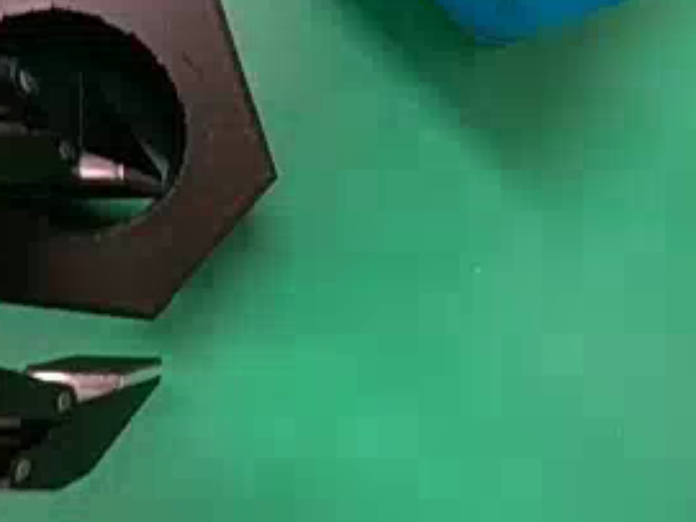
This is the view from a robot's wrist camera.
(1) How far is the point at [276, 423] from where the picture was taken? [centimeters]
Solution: 21.5 centimeters.
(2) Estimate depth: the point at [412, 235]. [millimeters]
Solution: 228 millimeters, roughly.
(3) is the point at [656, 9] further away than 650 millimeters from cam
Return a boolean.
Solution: false
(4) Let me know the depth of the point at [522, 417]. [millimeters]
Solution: Maybe 256 millimeters.
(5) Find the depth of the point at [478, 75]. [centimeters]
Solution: The point at [478, 75] sits about 23.3 centimeters away.
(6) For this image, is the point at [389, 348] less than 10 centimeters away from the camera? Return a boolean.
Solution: false
